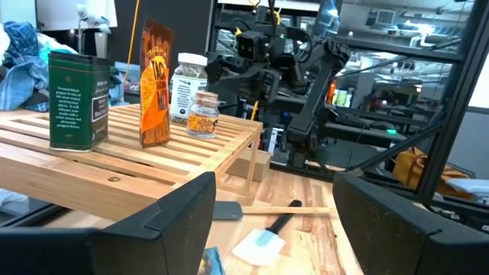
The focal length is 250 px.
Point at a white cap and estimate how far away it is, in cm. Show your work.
Position in the image: (191, 58)
Edge pixels: (178, 56), (206, 61)
Apparent size = √((206 − 178)² + (61 − 56)²) = 28 px
Actual size ≈ 4.3 cm
Depth = focal length × actual size ÷ apparent size = 250 × 4.3 ÷ 28 = 38.4 cm
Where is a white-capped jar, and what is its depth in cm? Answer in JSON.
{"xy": [189, 79], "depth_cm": 36.9}
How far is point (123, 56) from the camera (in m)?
3.066
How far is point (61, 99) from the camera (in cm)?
19.3
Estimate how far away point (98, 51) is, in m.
3.078
